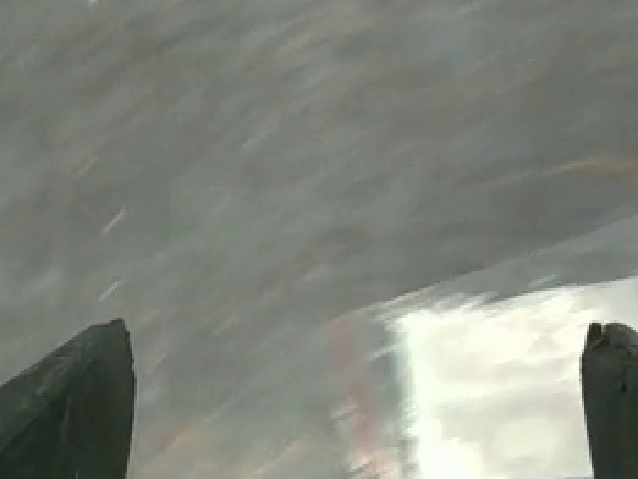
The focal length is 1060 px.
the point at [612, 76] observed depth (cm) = 36.8
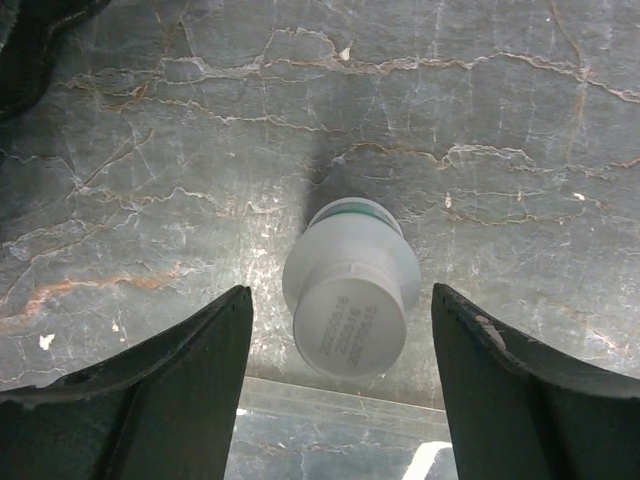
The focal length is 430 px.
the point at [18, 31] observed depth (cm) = 18.7
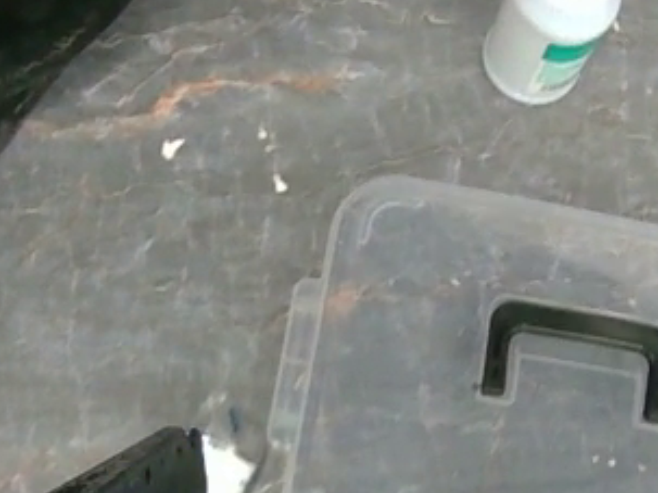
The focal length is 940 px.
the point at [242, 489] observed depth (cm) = 37.6
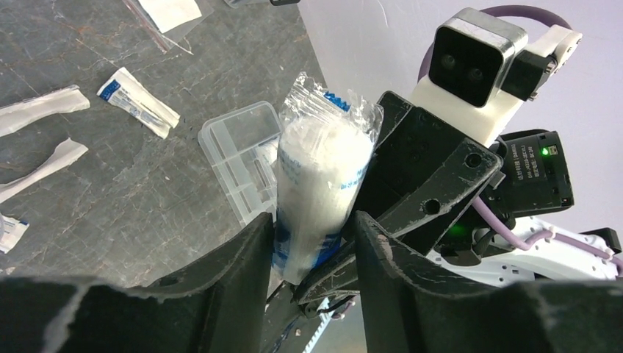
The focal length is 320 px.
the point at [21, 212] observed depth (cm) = 27.1
